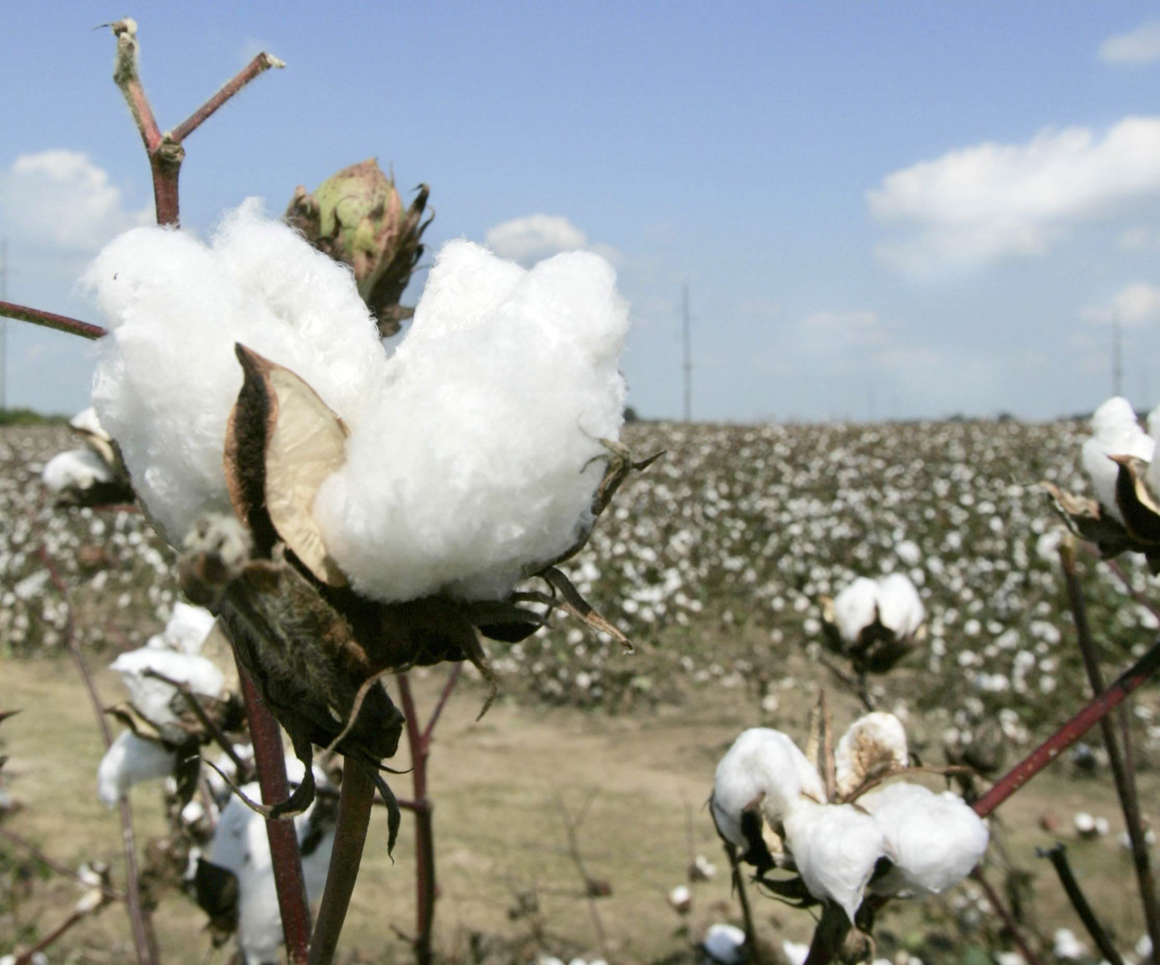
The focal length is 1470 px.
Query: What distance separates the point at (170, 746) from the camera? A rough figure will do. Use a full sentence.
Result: The estimated depth of the point at (170, 746) from the camera is 0.52 metres.
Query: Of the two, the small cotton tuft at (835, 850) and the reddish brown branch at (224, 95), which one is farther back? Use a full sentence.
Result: Of the two, the small cotton tuft at (835, 850) and the reddish brown branch at (224, 95), the farther is the small cotton tuft.
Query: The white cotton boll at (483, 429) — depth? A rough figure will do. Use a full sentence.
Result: Seen from the camera, the white cotton boll at (483, 429) lies at a depth of 0.25 metres.
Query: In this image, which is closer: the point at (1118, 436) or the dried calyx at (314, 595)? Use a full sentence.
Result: Checking the point at (1118, 436) against the dried calyx at (314, 595), the one with less depth is the dried calyx at (314, 595).
